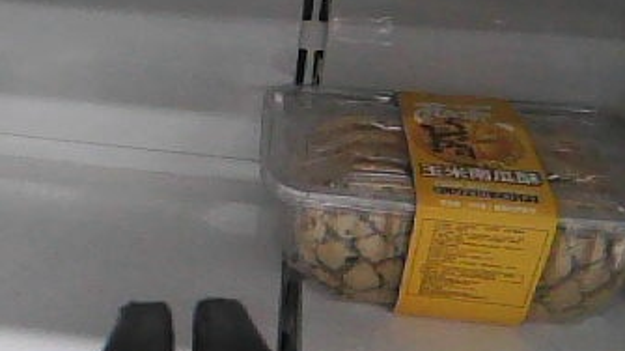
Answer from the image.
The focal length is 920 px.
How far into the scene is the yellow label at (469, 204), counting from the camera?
It's 50.0 centimetres away.
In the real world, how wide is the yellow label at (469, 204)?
I'd say 7.3 centimetres.
